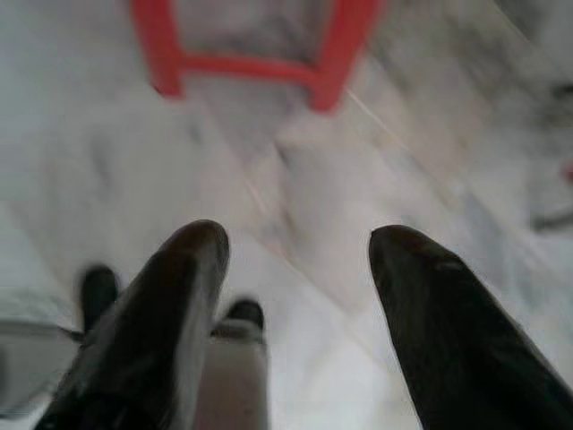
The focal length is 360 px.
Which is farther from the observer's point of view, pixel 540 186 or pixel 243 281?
pixel 540 186

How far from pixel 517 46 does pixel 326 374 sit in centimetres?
85.7

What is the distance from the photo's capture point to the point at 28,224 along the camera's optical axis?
0.611m

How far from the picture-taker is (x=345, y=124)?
67.4cm

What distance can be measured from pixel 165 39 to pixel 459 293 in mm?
504

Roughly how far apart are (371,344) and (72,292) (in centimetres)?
53.3

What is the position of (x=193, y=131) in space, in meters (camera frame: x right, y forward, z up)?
(-0.165, 0.645, 0.145)

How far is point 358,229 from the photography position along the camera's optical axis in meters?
0.666

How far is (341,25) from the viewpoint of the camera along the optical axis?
16.51 inches

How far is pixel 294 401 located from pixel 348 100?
0.559m

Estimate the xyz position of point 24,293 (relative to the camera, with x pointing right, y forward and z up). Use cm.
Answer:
(-44.1, 60.6, -13.6)

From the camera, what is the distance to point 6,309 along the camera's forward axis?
0.603m

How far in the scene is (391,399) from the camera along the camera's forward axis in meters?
0.659

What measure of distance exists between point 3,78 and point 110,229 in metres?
0.371

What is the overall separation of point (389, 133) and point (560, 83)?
50.7 centimetres

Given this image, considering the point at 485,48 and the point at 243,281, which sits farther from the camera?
the point at 485,48

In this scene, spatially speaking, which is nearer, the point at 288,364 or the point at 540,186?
the point at 288,364

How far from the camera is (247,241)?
646 millimetres

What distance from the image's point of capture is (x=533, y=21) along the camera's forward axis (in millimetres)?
854

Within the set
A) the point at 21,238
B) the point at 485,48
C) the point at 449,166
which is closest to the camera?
the point at 21,238

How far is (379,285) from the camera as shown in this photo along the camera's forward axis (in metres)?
0.098

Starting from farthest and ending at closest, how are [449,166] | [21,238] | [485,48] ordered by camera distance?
[485,48], [449,166], [21,238]

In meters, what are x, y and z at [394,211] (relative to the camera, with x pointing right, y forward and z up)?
(0.203, 0.675, 0.001)
